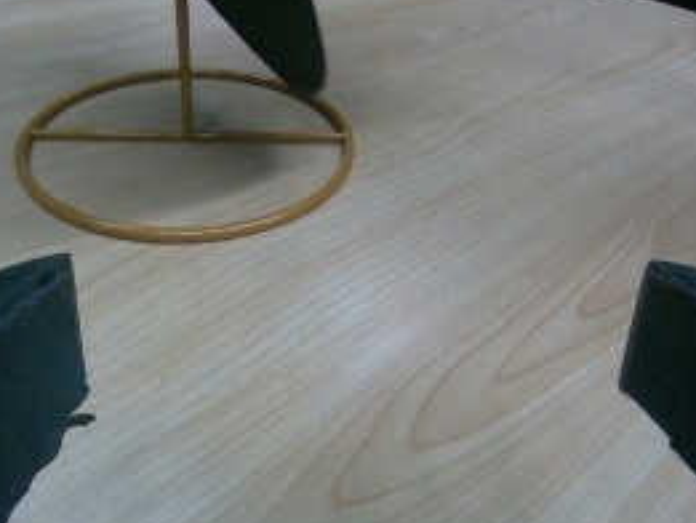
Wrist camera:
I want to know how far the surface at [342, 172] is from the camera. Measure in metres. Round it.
It's 0.27 metres away.
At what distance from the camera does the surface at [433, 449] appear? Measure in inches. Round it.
7 inches.
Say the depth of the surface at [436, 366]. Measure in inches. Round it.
The camera is 7 inches from the surface at [436, 366].
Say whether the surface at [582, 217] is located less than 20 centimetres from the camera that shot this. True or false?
False.
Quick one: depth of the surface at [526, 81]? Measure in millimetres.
It's about 380 millimetres away.
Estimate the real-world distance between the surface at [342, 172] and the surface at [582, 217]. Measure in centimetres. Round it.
Approximately 11 centimetres.
